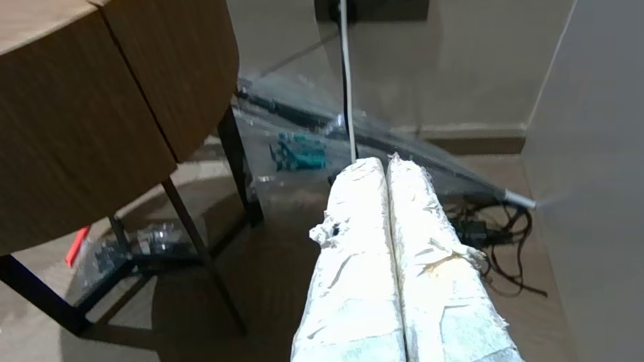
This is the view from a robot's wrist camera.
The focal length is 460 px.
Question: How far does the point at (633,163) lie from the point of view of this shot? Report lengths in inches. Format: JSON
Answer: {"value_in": 21.1}

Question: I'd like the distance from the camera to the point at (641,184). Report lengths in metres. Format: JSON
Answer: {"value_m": 0.523}

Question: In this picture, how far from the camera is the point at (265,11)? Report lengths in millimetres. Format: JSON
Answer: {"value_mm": 736}

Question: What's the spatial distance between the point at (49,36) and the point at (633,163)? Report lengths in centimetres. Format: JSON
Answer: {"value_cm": 60.2}

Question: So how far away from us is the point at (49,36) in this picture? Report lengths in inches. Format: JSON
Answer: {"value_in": 10.9}

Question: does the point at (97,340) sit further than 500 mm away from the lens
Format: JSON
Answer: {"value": true}

